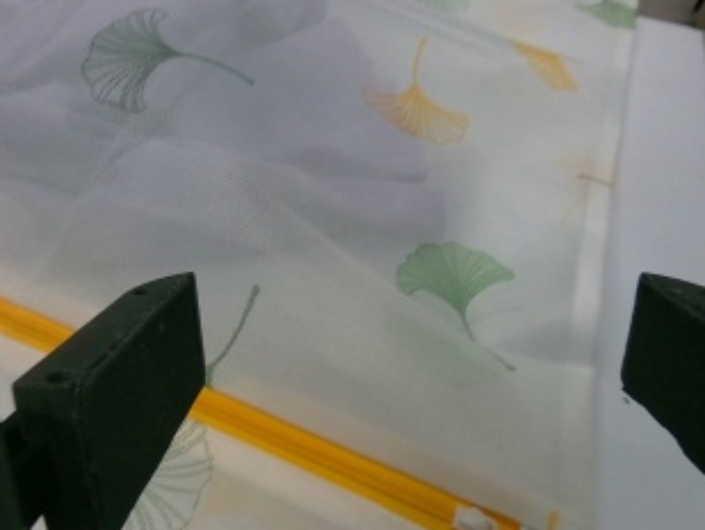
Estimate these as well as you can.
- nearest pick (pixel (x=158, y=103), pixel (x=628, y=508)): Pixel (x=628, y=508)
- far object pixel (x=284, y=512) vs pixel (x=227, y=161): Pixel (x=227, y=161)
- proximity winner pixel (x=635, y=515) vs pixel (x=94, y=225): Pixel (x=635, y=515)
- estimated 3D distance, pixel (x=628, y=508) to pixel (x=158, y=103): 294 millimetres
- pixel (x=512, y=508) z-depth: 159 millimetres
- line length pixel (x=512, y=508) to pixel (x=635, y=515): 41 millimetres
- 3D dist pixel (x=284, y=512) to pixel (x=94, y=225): 154 millimetres
